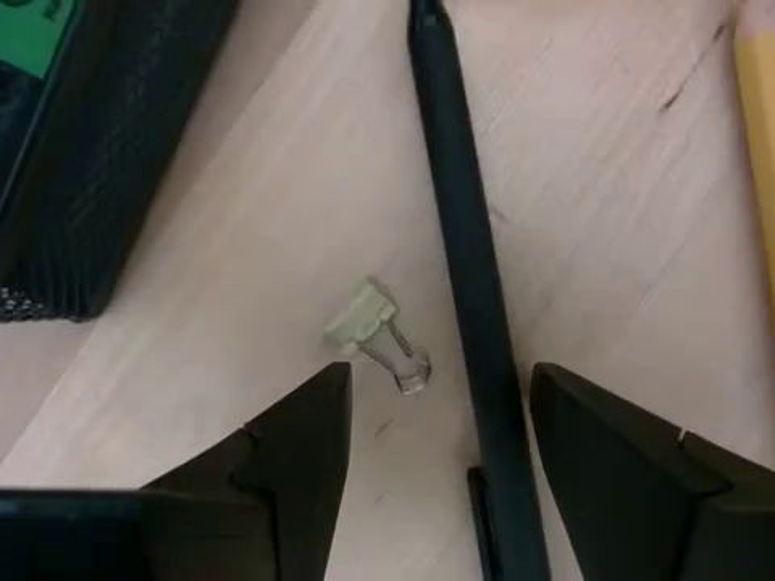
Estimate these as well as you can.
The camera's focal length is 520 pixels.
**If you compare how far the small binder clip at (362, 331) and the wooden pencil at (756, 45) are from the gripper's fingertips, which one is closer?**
The small binder clip

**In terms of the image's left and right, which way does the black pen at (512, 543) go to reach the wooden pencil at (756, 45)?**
Right

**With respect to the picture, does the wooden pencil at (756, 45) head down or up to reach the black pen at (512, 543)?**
Down

